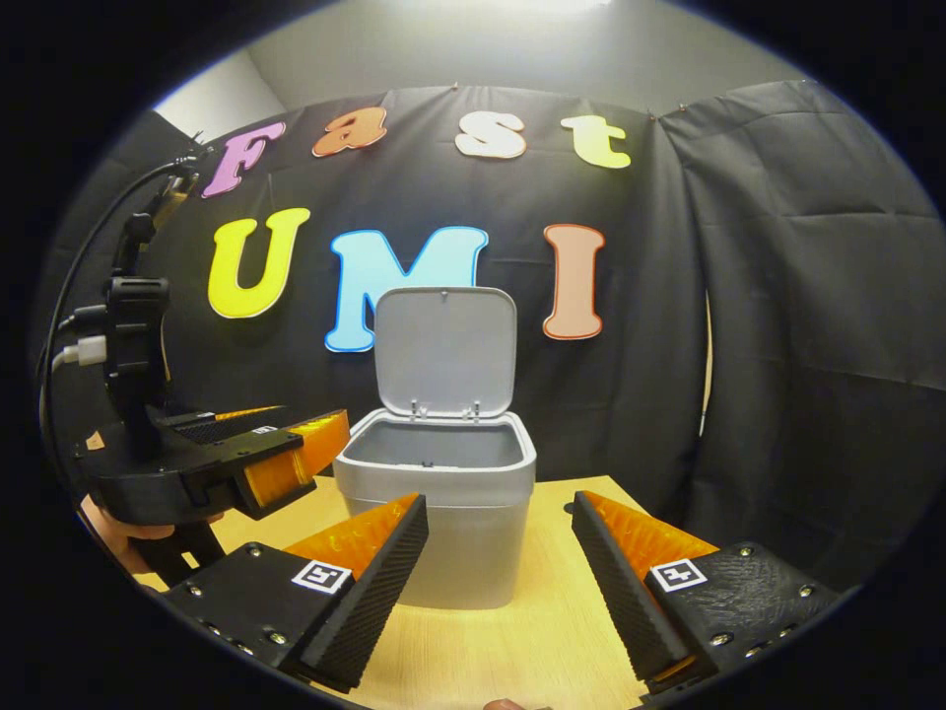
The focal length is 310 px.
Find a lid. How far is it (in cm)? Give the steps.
Position in the image: (442, 323)
Edges: (374, 352), (514, 352)
Size in the image = 514 - 374 = 140 px
Physical size ~ 18.7 cm
Distance from the camera = focal length * physical size / size in the image = 310 * 18.7 / 140 = 41.4 cm
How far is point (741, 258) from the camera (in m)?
0.519
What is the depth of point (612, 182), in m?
0.647
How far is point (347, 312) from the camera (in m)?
0.582
